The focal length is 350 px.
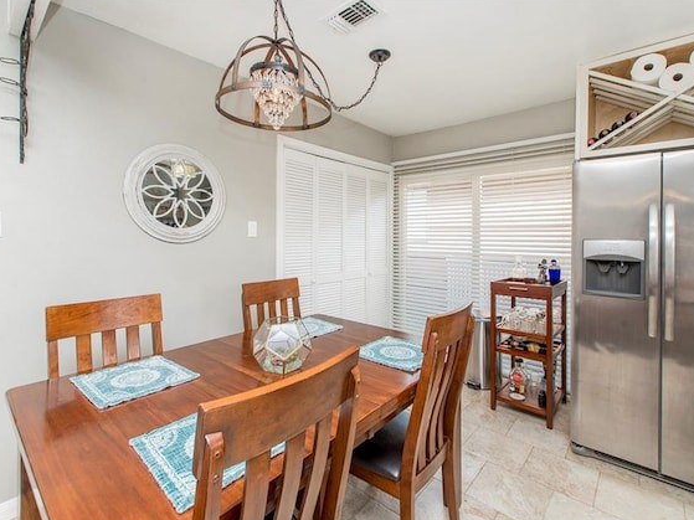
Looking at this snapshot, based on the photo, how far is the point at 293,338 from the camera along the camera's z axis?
1421 millimetres

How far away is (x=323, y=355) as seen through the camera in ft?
5.35

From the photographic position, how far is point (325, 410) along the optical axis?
0.78m

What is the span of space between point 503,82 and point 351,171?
1488mm

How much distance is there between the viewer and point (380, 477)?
1.34 metres

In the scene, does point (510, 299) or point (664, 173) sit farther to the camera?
point (510, 299)

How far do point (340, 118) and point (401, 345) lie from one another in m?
2.37

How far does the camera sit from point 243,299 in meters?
2.06

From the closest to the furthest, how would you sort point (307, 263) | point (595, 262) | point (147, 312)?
point (147, 312) → point (595, 262) → point (307, 263)

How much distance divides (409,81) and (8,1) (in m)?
2.23

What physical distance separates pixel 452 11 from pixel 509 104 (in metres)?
1.45

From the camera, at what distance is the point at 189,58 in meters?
2.25

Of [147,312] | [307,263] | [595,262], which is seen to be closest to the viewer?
[147,312]

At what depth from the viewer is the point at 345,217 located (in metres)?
3.46

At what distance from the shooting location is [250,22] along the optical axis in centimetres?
191

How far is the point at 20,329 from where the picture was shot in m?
1.68

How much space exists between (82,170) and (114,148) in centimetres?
21

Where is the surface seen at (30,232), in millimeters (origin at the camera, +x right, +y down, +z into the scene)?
(-1538, -132, 1699)

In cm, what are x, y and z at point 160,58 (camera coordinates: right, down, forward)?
(-112, -121, 212)

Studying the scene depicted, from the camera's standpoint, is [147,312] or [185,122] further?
[185,122]

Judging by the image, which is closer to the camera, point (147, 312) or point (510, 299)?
point (147, 312)

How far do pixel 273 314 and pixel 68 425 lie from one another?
4.19 feet

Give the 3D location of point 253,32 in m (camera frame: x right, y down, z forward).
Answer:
(-0.53, -1.30, 2.01)
